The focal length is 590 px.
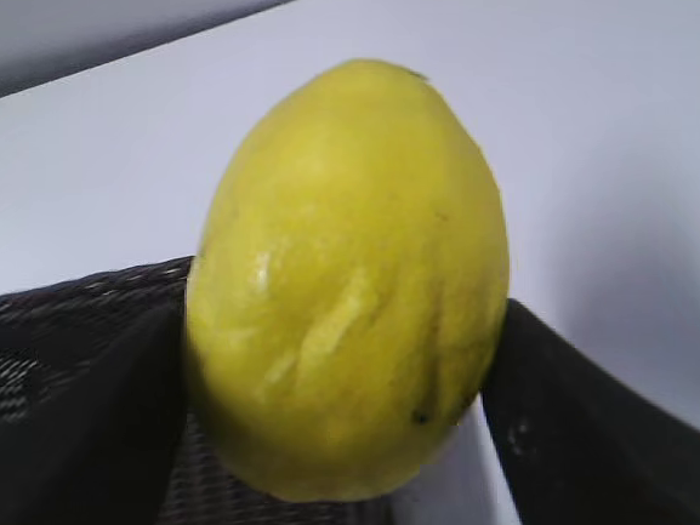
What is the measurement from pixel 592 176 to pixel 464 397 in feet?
0.717

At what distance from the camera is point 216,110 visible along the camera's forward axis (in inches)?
15.10

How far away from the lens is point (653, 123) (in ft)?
0.920

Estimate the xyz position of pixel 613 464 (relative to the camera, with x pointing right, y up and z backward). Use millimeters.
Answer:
(31, -24, -72)

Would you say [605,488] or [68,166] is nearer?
[605,488]

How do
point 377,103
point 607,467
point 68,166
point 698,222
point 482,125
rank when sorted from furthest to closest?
1. point 68,166
2. point 482,125
3. point 698,222
4. point 377,103
5. point 607,467

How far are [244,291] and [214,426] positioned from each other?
2.7 cm

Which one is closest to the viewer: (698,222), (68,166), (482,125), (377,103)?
(377,103)

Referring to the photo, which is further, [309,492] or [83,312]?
[83,312]

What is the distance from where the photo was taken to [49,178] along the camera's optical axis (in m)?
0.438

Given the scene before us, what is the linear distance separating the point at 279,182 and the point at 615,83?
0.251 m

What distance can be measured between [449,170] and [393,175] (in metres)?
0.011

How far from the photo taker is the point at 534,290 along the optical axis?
0.970ft

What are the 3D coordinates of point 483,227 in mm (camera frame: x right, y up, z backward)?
(23, 6, -102)

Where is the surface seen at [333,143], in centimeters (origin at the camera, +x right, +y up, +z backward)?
(-0.3, 1.9, -9.4)

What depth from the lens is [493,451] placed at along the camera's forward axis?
0.302 metres

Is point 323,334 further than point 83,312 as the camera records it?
No

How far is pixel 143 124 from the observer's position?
15.99 inches

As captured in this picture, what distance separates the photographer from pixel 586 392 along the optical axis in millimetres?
86

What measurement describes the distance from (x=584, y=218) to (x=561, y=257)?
2.2cm

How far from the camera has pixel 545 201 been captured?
0.297 metres

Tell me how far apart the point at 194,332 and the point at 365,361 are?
0.103 feet

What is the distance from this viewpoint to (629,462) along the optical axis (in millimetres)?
70
